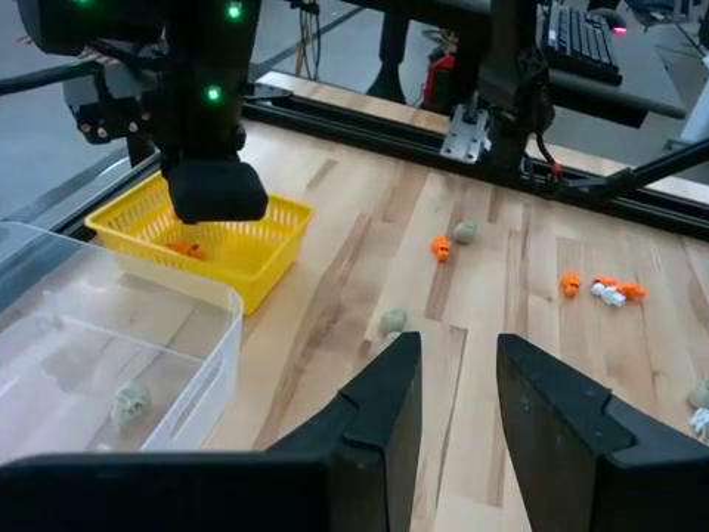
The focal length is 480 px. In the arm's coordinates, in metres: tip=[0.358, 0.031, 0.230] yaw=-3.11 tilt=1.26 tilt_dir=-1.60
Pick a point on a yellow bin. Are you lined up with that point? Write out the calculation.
Yellow bin: at (251, 249)
Where the gripper would land if lowered vertically: below the image
Offset right in the image ≈ -0.135 m
Offset up in the image ≈ 0.304 m
Image right, in the arm's axes = (cos(yaw), sin(yaw)) = (cos(-3.11), sin(-3.11)) = (-1.000, -0.032)
Image up, in the arm's axes = (-sin(yaw), cos(yaw)) = (0.032, -1.000)
Move = offset right × image right + offset up × image up = -0.135 × (-1.000, -0.032) + 0.304 × (0.032, -1.000) = (0.145, -0.300) m
Goal = tip + move = (0.358, 0.031) + (0.145, -0.300) = (0.503, -0.269) m
Length of the move = √(0.145² + (-0.300)²) = 0.333 m
Lined up (within 0.02 m)? 0.333 ≥ 0.02, so no
